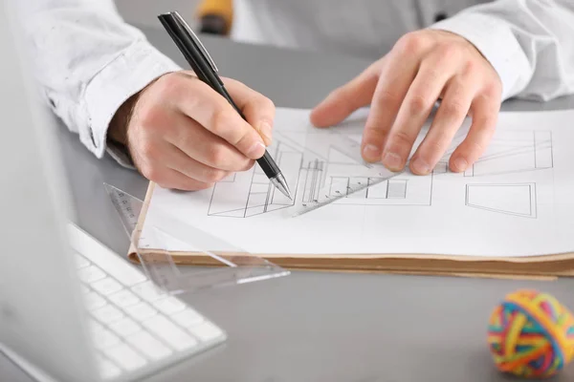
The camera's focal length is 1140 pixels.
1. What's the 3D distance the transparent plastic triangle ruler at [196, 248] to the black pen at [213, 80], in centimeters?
Estimated: 11.1 centimeters.
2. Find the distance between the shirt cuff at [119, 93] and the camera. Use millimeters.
Around 750 millimeters.
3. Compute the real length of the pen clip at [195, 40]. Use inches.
About 1.8 inches.
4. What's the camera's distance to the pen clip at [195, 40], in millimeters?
Close to 692 millimeters.
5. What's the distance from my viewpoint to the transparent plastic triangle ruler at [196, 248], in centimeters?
64.4 centimeters.
